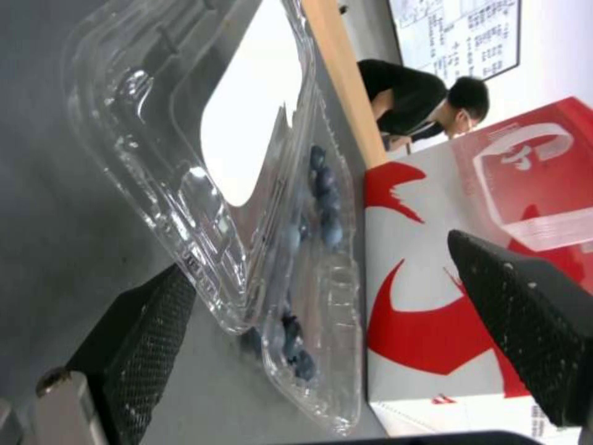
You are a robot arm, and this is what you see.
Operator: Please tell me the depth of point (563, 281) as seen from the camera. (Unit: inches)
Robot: 3.2 in or so.
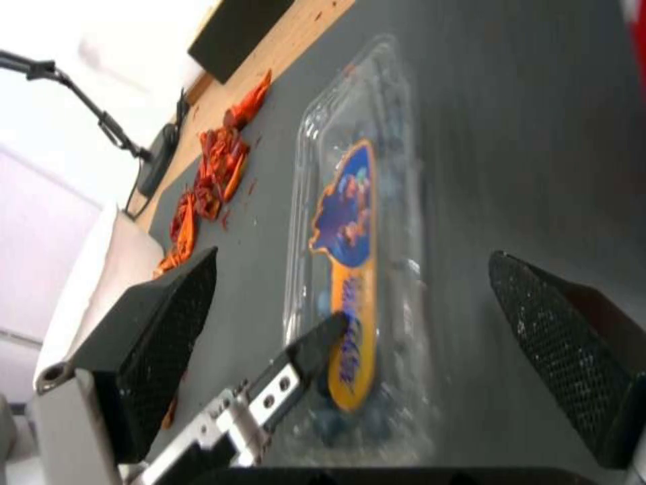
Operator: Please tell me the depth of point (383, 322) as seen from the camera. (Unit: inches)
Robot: 8.2 in or so.
